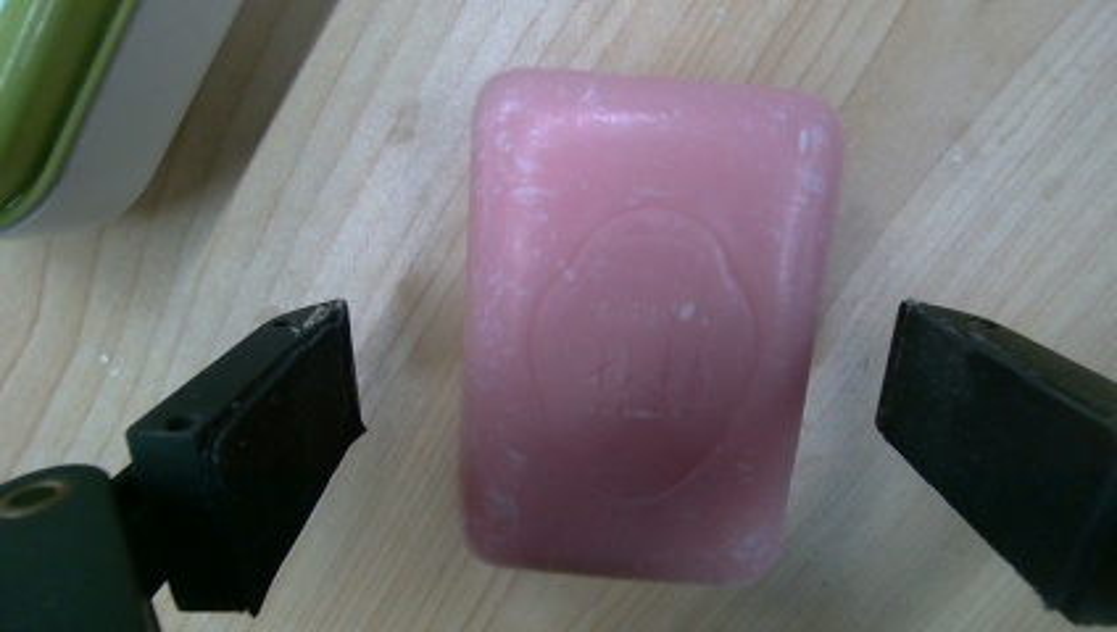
For a two-finger grasp, how wide is the pink soap bar?
[A] 64 millimeters
[B] 41 millimeters
[C] 100 millimeters
[B]
So how far is the lid seen at (59, 32) from the pink soap bar seen at (657, 180)?
[A] 73 millimeters
[B] 130 millimeters
[A]
Give the depth of the pink soap bar relative to the camera.
[A] 32 millimeters
[B] 62 millimeters
[B]
